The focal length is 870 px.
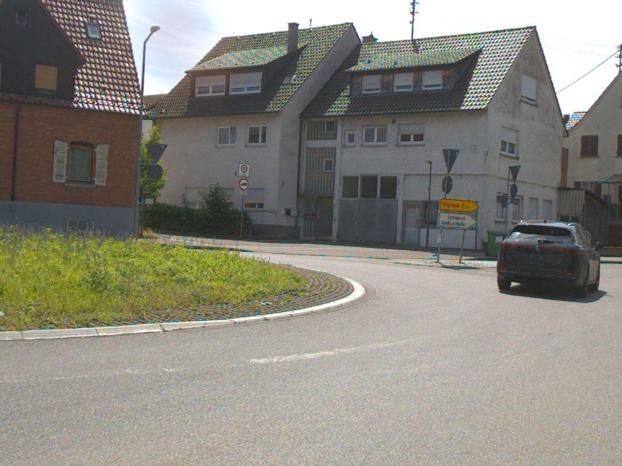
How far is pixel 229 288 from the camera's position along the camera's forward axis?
1258 cm

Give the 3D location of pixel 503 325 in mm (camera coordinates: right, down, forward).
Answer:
(2593, 1188, 11727)

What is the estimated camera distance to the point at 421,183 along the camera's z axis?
41.8 m

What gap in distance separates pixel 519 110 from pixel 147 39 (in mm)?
18920

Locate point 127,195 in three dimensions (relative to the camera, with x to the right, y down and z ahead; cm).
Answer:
(-716, -139, 3422)

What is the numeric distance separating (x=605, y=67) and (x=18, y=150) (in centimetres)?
3327

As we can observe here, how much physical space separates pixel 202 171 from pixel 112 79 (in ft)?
43.3

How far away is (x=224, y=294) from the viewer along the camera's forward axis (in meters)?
12.1

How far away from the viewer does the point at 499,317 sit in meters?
12.5

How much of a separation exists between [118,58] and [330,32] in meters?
16.4

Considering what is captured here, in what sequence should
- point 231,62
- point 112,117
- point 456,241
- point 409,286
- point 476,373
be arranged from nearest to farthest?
point 476,373
point 409,286
point 112,117
point 456,241
point 231,62

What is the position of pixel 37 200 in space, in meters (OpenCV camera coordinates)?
(-10.16, -1.16, 32.61)

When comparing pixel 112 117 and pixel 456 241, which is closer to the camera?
pixel 112 117

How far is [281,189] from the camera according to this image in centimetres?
4461

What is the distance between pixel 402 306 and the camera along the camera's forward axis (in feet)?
43.2

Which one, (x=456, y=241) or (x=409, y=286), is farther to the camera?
(x=456, y=241)

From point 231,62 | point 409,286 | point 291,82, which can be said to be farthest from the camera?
point 231,62

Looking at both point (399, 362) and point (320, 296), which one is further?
point (320, 296)

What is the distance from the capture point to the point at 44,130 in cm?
3263

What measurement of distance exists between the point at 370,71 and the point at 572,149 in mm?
14808

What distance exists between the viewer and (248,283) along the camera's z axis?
1363 centimetres

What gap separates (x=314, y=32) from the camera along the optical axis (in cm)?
4995

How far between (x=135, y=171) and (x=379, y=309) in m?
23.4
